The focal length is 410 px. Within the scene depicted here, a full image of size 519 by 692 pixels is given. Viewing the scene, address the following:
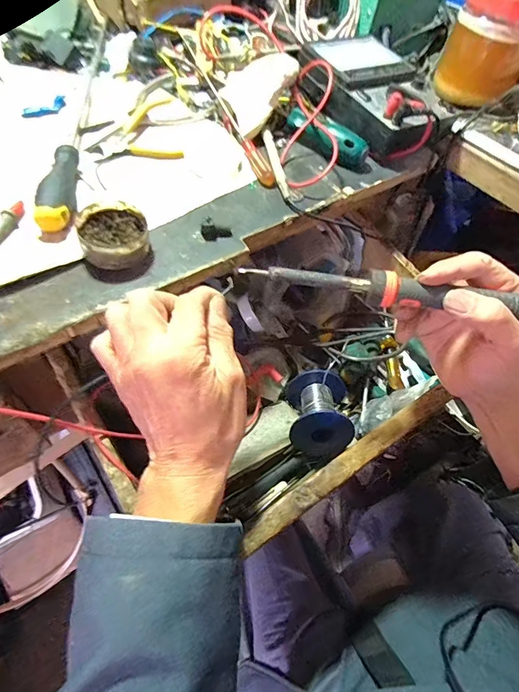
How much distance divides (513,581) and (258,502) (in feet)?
1.074

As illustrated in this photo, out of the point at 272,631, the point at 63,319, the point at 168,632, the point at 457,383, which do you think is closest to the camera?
the point at 168,632

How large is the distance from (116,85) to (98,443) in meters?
0.397

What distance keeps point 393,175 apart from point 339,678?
1.685 feet

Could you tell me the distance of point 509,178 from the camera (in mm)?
444

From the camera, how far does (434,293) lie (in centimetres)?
28.7

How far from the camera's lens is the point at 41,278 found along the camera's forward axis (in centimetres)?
31.8

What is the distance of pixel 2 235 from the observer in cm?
32.8

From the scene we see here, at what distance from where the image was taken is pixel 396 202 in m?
0.583

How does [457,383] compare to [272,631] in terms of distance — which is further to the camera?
[272,631]

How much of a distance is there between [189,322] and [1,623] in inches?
35.67

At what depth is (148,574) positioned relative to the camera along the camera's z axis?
0.791 feet

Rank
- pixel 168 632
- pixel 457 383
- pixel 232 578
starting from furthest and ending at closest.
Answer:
pixel 457 383, pixel 232 578, pixel 168 632

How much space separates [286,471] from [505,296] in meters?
0.260

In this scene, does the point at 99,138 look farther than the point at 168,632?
Yes

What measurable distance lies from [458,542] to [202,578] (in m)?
0.431

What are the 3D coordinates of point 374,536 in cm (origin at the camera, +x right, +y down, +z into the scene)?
(22.0, 36.6, 78.3)

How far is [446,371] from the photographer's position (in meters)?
0.347

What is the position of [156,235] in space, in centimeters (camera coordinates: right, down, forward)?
(-8.9, -9.6, 35.3)

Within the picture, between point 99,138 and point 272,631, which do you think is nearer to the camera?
point 99,138

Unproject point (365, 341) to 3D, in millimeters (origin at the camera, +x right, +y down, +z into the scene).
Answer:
(128, -5, 490)

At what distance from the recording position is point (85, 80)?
0.463 meters

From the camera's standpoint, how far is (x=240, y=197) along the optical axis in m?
0.392
